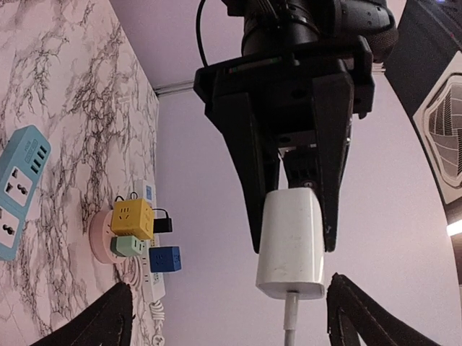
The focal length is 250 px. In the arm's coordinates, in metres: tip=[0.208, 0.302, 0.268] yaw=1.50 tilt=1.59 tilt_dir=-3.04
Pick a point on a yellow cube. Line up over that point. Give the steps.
Yellow cube: pixel (132, 214)
Where the gripper would land: (227, 297)
Error right in the image: about 0.085 m, after correcting for the viewing angle (in raw pixels, the point is left of the landing spot)
Error up in the image: about 0.298 m
Image right, in the arm's axes = (cos(yaw), sin(yaw)) = (cos(1.50), sin(1.50)) = (0.071, 0.997)
Image up, in the arm's axes = (-sin(yaw), cos(yaw)) = (-0.997, 0.071)
Move = error right * image right + error up * image up = 0.085 * (0.071, 0.997) + 0.298 * (-0.997, 0.071) = (-0.291, 0.106) m
Target = tip + move = (0.208, 0.302) + (-0.291, 0.106) = (-0.083, 0.408) m
Distance to move = sqrt((-0.291)^2 + 0.106^2) = 0.310 m
Lined up before moving (within 0.02 m)? 0.310 >= 0.02, so no
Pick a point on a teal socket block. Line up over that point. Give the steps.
Teal socket block: pixel (127, 245)
Where the gripper would land: (227, 297)
Error right in the image: about 0.124 m, after correcting for the viewing angle (in raw pixels, the point is left of the landing spot)
Error up in the image: about 0.258 m
Image right, in the arm's axes = (cos(yaw), sin(yaw)) = (cos(1.50), sin(1.50)) = (0.071, 0.997)
Image up, in the arm's axes = (-sin(yaw), cos(yaw)) = (-0.997, 0.071)
Move = error right * image right + error up * image up = 0.124 * (0.071, 0.997) + 0.258 * (-0.997, 0.071) = (-0.248, 0.142) m
Target = tip + move = (0.208, 0.302) + (-0.248, 0.142) = (-0.040, 0.444) m
Distance to move = sqrt((-0.248)^2 + 0.142^2) = 0.286 m
Lined up before moving (within 0.02 m)? 0.286 >= 0.02, so no
